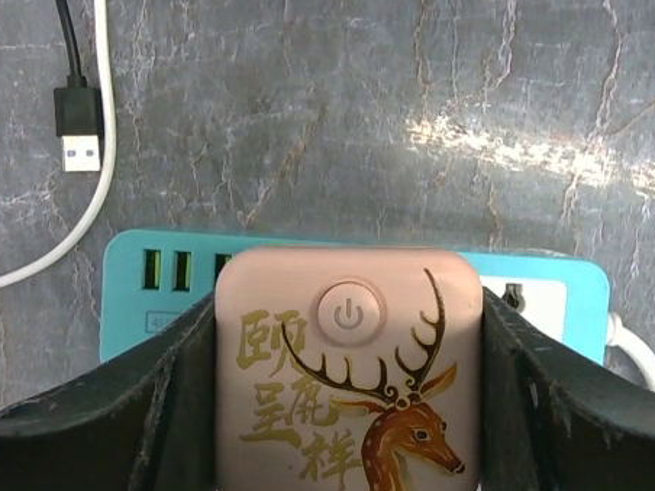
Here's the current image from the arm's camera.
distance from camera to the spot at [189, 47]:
203 millimetres
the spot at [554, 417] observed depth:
74 millimetres
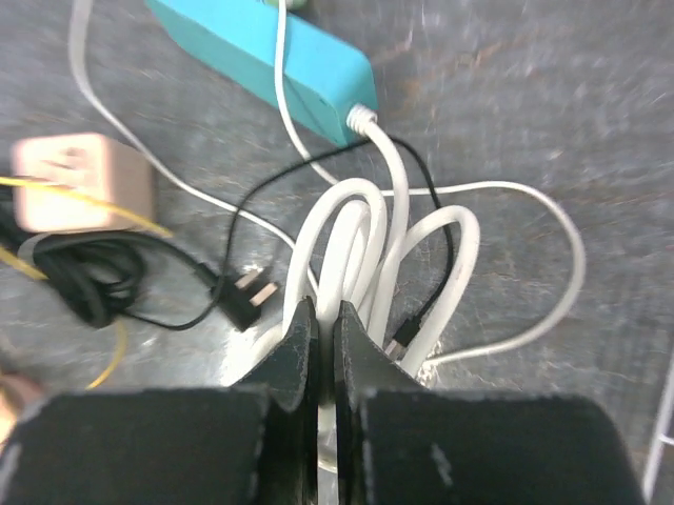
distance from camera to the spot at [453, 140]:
273 millimetres
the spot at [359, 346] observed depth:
100 millimetres
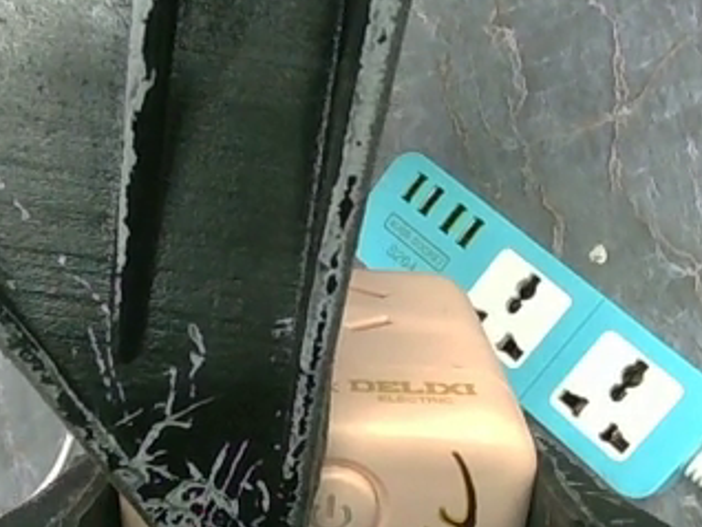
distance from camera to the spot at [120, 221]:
89 millimetres
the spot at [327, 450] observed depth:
108 millimetres
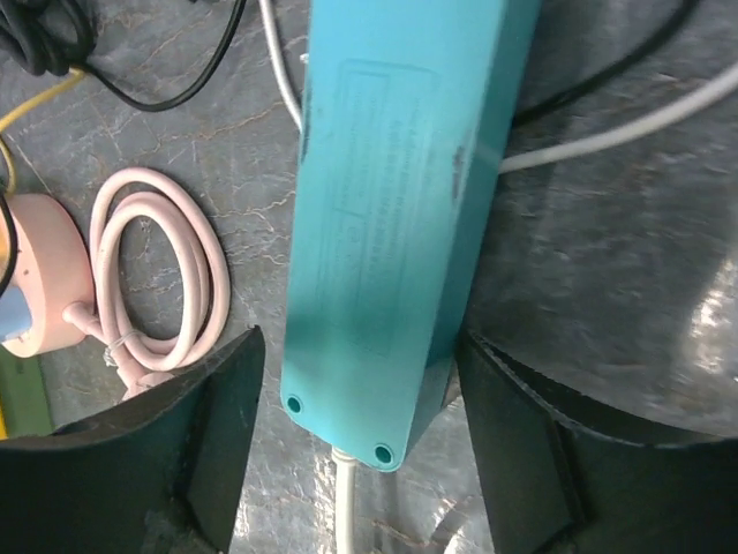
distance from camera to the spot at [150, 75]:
211 millimetres
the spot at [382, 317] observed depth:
123 millimetres
